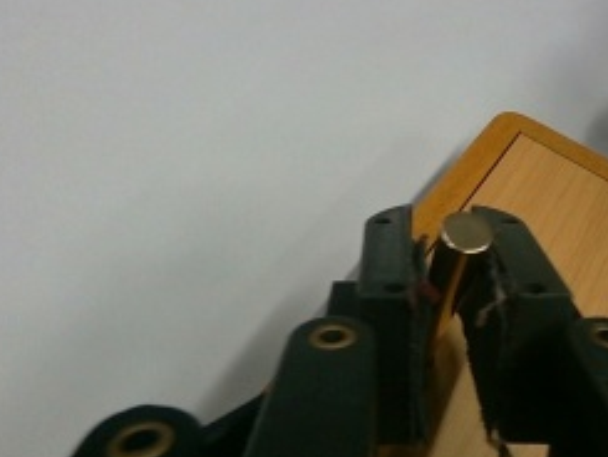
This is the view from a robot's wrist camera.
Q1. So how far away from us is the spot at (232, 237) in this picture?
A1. 5.8 in

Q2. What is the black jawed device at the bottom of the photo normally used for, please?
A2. It is normally used for grasping and holding objects.

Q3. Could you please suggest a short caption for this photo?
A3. Robot gripper at work

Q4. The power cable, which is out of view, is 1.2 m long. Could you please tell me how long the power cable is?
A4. The power cable is 1.2 m long.

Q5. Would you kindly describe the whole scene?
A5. A black gripper reaches in from the bottom of the view, with a shiny metal cylinder between its jaws. Behind it is a wood-coloured board or panel with a rounded corner and a darker border. The rest of the background is a plain, pale grey surface with soft shadows.

